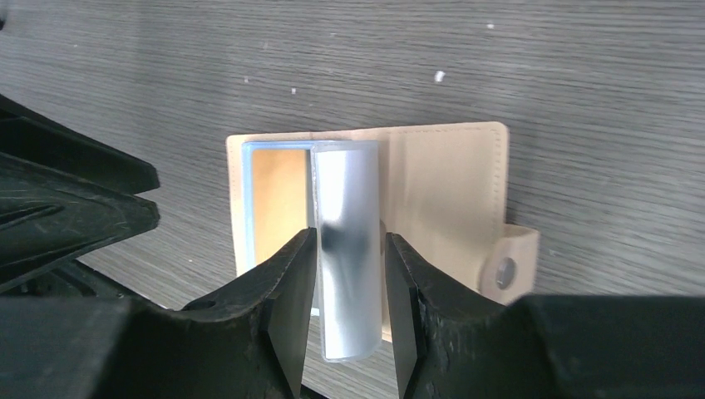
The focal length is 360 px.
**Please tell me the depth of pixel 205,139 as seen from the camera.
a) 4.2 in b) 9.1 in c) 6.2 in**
b)

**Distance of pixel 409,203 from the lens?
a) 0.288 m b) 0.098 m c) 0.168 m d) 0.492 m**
c)

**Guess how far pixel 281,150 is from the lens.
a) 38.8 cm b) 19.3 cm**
b)

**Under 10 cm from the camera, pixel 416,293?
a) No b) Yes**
b)

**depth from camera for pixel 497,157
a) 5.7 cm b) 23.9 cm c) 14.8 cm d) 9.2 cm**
c)

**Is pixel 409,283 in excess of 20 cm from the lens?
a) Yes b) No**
b)

